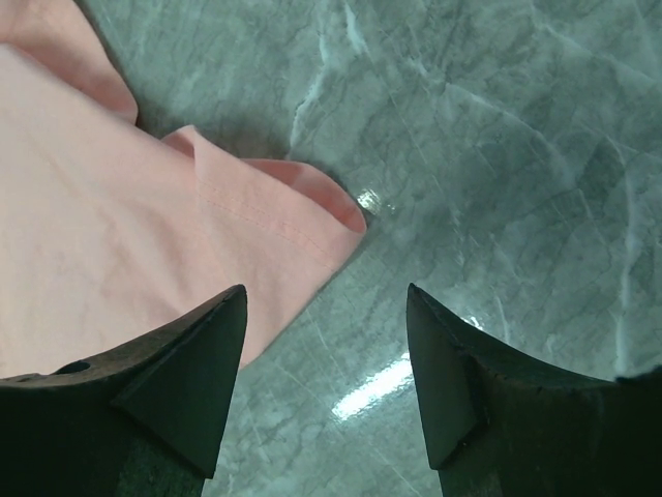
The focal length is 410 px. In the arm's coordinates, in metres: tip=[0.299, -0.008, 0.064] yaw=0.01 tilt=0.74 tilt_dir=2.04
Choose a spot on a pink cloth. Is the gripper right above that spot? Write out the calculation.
Pink cloth: at (127, 227)
Where the gripper would land: (372, 261)
Offset right in the image ≈ -0.159 m
Offset up in the image ≈ 0.007 m
Image right, in the arm's axes = (cos(yaw), sin(yaw)) = (cos(0.01), sin(0.01)) = (1.000, 0.010)
Image up, in the arm's axes = (-sin(yaw), cos(yaw)) = (-0.010, 1.000)
Move = offset right × image right + offset up × image up = -0.159 × (1.000, 0.010) + 0.007 × (-0.010, 1.000) = (-0.159, 0.005) m
Target = tip + move = (0.299, -0.008) + (-0.159, 0.005) = (0.140, -0.003) m
Length of the move = √((-0.159)² + 0.005²) = 0.159 m
Lined up (within 0.02 m)? 0.159 ≥ 0.02, so no
